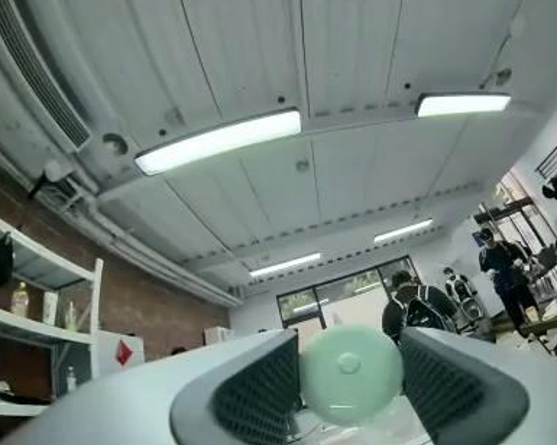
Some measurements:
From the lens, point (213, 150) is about 160.2 cm away.
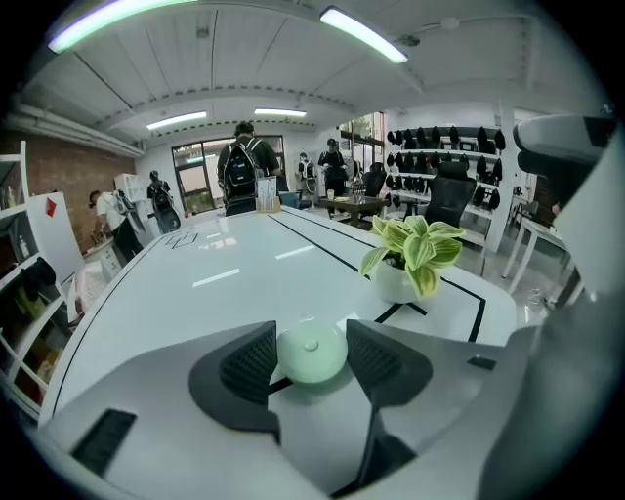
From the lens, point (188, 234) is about 41.2 cm away.
